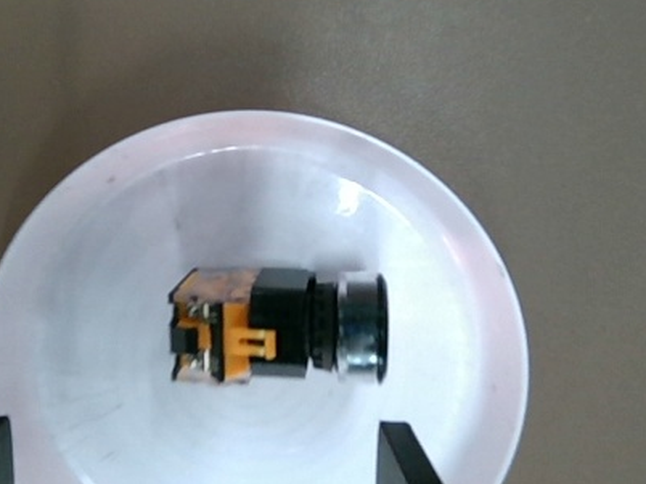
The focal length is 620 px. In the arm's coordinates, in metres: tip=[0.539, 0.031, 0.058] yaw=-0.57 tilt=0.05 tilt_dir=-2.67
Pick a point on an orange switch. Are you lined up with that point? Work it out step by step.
Orange switch: at (270, 327)
Spot straight below the gripper: (208, 388)
Gap right in the picture: about 0.019 m
Gap up in the picture: about 0.020 m
Picture right, in the arm's axes = (cos(yaw), sin(yaw)) = (cos(-0.57), sin(-0.57)) = (0.842, -0.540)
Picture up, in the arm's axes = (-sin(yaw), cos(yaw)) = (0.540, 0.842)
Move = gap right * picture right + gap up * picture up = 0.019 * (0.842, -0.540) + 0.020 * (0.540, 0.842) = (0.027, 0.007) m
Goal = tip + move = (0.539, 0.031) + (0.027, 0.007) = (0.566, 0.038) m
Length of the move = sqrt(0.027^2 + 0.007^2) = 0.028 m
Lined up (within 0.02 m)? 0.028 >= 0.02, so no
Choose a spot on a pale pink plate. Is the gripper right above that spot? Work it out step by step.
Pale pink plate: at (126, 225)
Spot straight below the gripper: (208, 388)
Gap right in the picture: about -0.030 m
Gap up in the picture: about 0.045 m
Picture right, in the arm's axes = (cos(yaw), sin(yaw)) = (cos(-0.57), sin(-0.57)) = (0.842, -0.540)
Picture up, in the arm's axes = (-sin(yaw), cos(yaw)) = (0.540, 0.842)
Move = gap right * picture right + gap up * picture up = -0.030 * (0.842, -0.540) + 0.045 * (0.540, 0.842) = (-0.001, 0.054) m
Goal = tip + move = (0.539, 0.031) + (-0.001, 0.054) = (0.538, 0.085) m
Length of the move = sqrt((-0.001)^2 + 0.054^2) = 0.054 m
Lined up (within 0.02 m)? 0.054 >= 0.02, so no
